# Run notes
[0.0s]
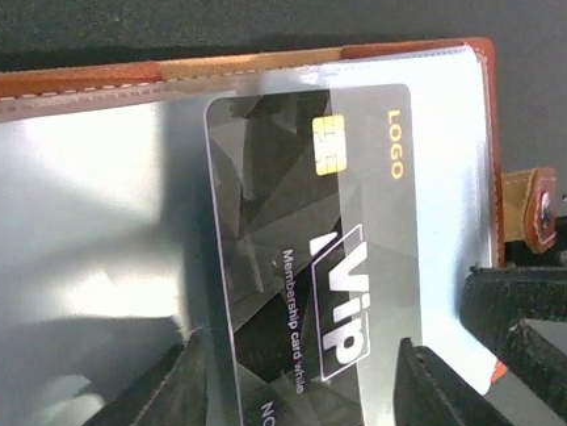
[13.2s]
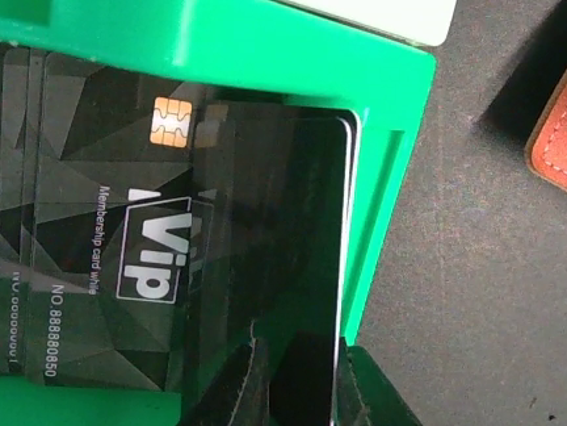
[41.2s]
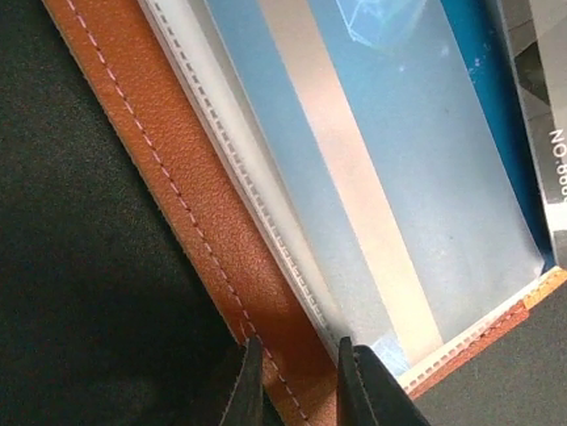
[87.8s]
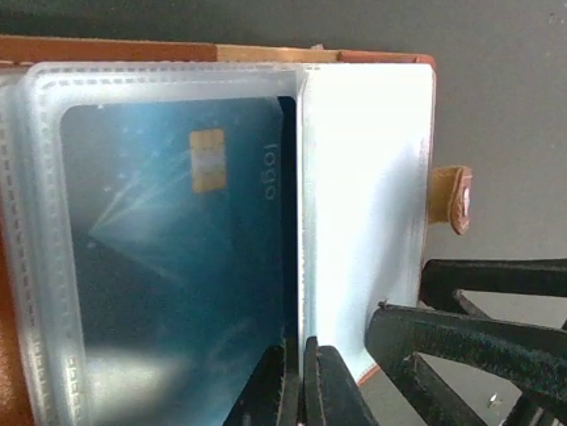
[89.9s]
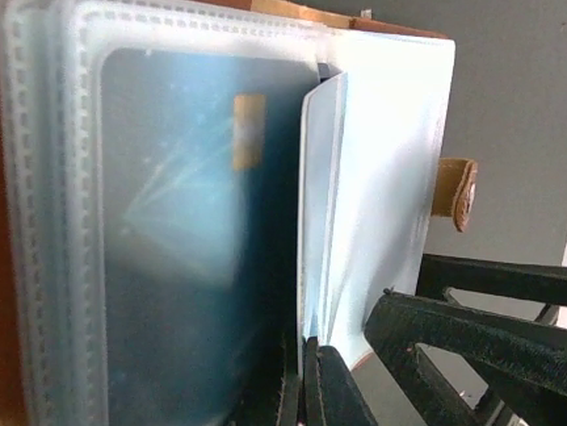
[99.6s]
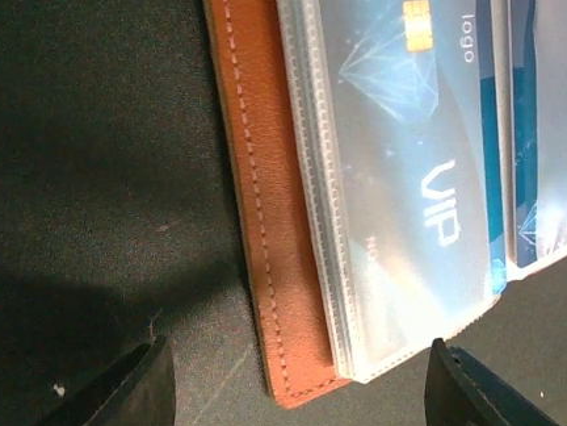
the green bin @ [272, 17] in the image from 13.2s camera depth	65 millimetres
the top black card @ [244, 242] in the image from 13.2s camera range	107 millimetres
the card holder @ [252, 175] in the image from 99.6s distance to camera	106 millimetres
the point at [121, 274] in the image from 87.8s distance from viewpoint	81 millimetres
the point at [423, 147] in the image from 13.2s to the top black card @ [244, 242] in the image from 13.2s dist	60 millimetres
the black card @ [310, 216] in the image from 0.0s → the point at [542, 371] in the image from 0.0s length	69 millimetres
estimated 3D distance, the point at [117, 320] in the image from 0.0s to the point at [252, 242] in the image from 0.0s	26 millimetres
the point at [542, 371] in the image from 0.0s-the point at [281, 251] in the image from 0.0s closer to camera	the point at [281, 251] in the image from 0.0s
